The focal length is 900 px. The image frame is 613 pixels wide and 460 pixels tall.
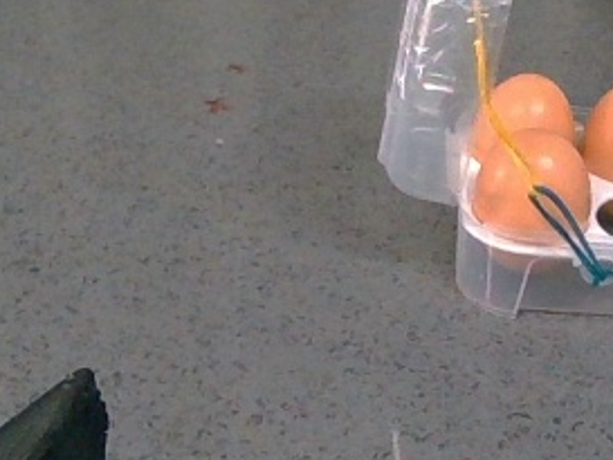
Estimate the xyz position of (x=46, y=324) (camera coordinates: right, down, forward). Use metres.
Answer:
(-0.091, 0.033, 0.326)

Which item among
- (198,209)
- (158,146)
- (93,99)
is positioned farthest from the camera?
(93,99)

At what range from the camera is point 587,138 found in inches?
13.81

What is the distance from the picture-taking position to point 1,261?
1.177ft

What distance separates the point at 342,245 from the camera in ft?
1.20

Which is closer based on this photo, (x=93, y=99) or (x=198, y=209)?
(x=198, y=209)

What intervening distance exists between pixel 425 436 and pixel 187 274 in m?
0.12

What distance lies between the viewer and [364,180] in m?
0.41

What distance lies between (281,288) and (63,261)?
87mm

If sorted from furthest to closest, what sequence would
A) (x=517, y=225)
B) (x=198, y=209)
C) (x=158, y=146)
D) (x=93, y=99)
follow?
(x=93, y=99) → (x=158, y=146) → (x=198, y=209) → (x=517, y=225)

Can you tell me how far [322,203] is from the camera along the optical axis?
392 millimetres

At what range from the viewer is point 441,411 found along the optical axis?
0.943 ft

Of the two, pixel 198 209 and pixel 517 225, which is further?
pixel 198 209

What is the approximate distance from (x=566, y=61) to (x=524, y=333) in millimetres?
262

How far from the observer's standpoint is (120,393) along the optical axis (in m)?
0.30

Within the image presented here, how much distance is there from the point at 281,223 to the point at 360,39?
212 millimetres

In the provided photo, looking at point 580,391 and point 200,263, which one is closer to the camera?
point 580,391

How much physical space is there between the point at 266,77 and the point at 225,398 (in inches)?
9.92

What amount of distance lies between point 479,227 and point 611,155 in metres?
0.07

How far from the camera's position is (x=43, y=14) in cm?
58.2

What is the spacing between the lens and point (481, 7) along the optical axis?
29.8cm

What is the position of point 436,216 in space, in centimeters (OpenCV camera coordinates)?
(5.6, -0.6, 38.1)

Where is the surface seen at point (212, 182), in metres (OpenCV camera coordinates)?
(-0.041, -0.021, 0.407)
